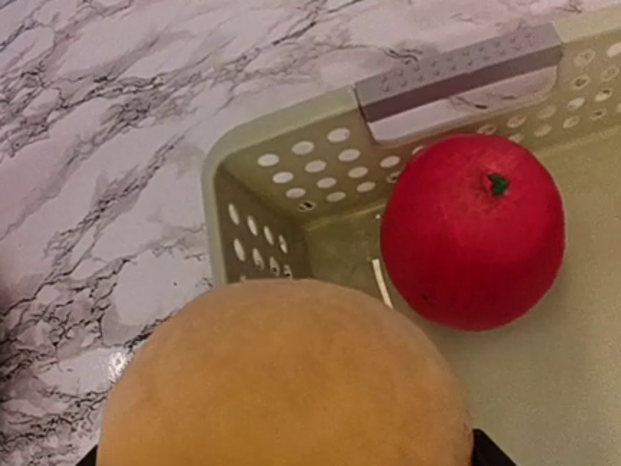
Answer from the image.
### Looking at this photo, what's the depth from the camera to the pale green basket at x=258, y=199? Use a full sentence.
Measured from the camera, the pale green basket at x=258, y=199 is 21.4 centimeters away.

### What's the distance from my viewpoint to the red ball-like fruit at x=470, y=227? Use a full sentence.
As far as I can tell, the red ball-like fruit at x=470, y=227 is 16.2 centimeters from the camera.

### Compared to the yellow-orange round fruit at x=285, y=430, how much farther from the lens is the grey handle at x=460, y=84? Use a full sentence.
Measured from the camera, the grey handle at x=460, y=84 sits behind the yellow-orange round fruit at x=285, y=430 by 10.2 centimeters.

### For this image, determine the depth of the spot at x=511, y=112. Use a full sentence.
The spot at x=511, y=112 sits 19.1 centimeters from the camera.

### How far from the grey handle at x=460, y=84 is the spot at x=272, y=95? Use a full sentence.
The vector from the spot at x=272, y=95 to the grey handle at x=460, y=84 has a length of 14.5 centimeters.

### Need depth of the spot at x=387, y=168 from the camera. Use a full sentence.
The camera's distance to the spot at x=387, y=168 comes out to 21.6 centimeters.

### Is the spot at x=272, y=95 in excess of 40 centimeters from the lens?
no

